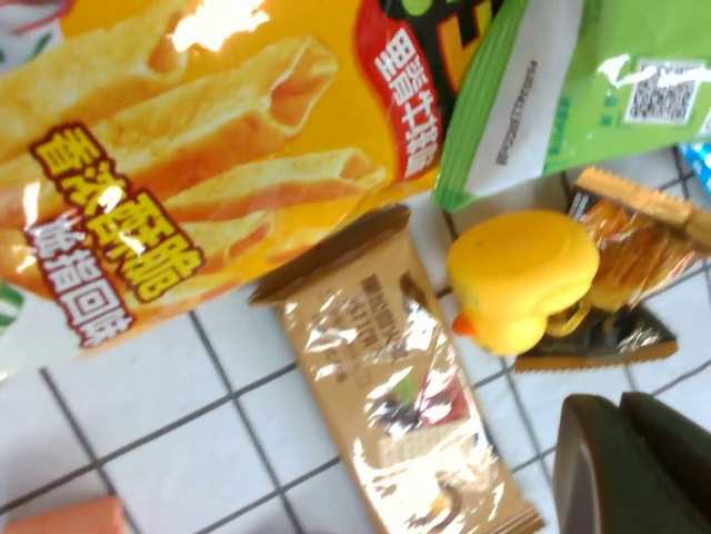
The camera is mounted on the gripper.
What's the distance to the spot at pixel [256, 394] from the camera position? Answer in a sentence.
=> That's 24.2 cm.
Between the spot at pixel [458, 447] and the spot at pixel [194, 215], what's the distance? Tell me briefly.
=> Somewhere around 15.7 cm.
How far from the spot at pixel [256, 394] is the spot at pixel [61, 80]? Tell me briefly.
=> roughly 14.1 cm
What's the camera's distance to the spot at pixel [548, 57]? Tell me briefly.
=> Close to 15.8 cm.
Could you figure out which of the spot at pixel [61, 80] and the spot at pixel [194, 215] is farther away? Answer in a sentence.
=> It's the spot at pixel [194, 215].
